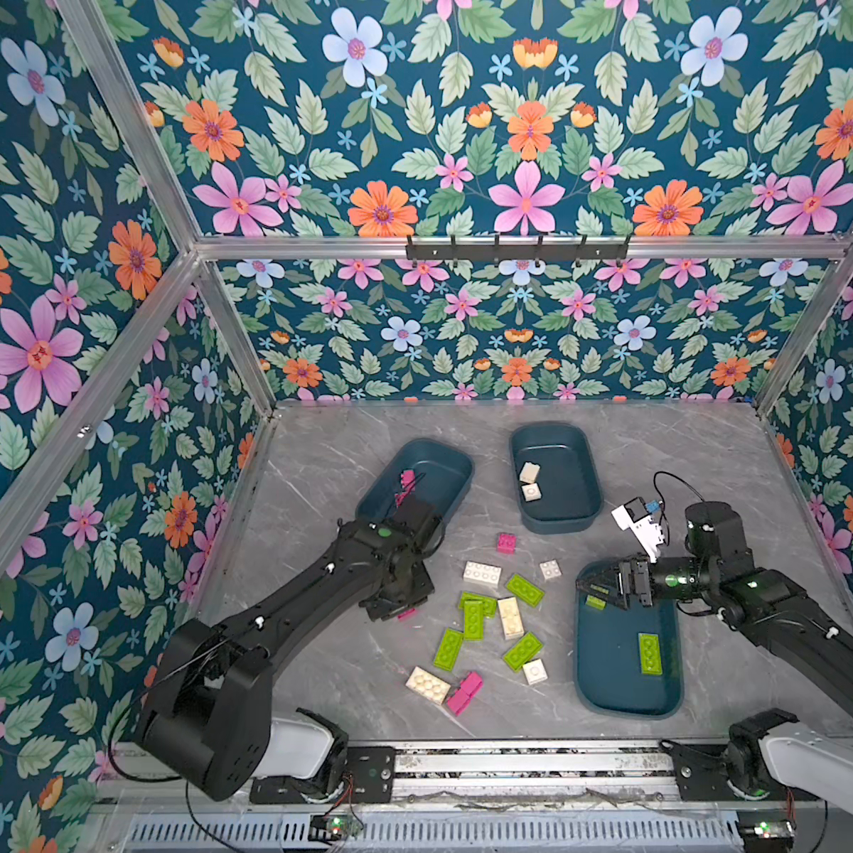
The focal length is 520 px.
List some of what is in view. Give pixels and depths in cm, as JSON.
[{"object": "white square brick", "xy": [529, 470], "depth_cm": 108.0}, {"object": "green flat brick", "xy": [490, 605], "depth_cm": 91.2}, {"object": "black bracket on rail", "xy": [452, 251], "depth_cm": 93.4}, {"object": "cream long brick", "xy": [510, 616], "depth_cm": 89.7}, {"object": "white small brick", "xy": [550, 570], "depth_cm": 94.8}, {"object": "white small brick", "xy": [535, 672], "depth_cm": 84.0}]
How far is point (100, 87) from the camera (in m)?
0.739
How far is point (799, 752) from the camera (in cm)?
59.0
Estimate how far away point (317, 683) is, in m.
0.836
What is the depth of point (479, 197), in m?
0.889
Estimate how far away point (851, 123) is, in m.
0.804
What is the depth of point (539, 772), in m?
0.761
